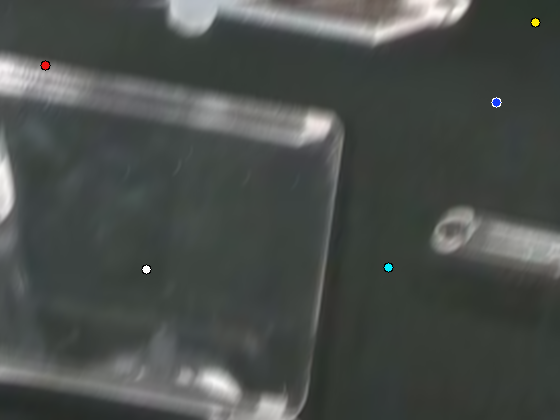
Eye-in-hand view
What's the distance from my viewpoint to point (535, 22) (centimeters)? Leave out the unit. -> 40.6
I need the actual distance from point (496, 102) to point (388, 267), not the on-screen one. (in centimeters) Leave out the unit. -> 6.8
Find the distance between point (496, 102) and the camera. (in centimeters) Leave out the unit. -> 39.2
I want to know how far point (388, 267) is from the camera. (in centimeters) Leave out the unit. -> 36.4
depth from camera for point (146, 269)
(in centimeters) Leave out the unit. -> 35.3
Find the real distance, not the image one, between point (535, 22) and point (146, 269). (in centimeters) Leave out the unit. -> 15.2
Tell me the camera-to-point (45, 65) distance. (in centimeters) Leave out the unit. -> 37.8
